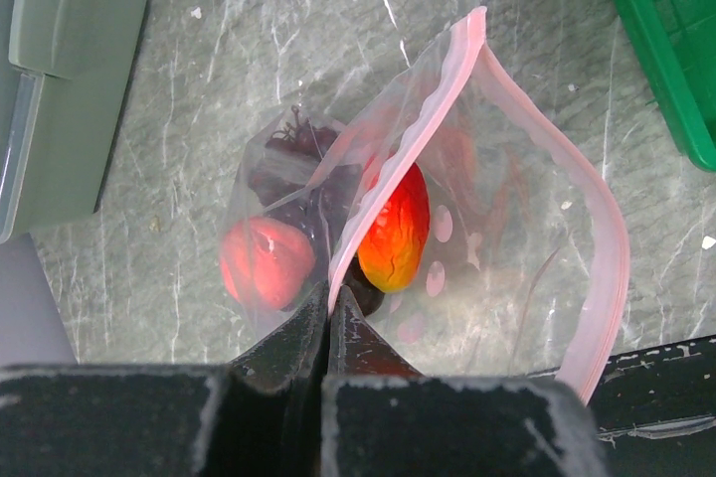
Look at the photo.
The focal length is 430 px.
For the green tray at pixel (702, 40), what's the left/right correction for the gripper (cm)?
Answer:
26.3 centimetres right, approximately.
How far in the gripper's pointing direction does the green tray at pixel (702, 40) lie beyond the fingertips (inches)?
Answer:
9.3 inches along the approach axis.
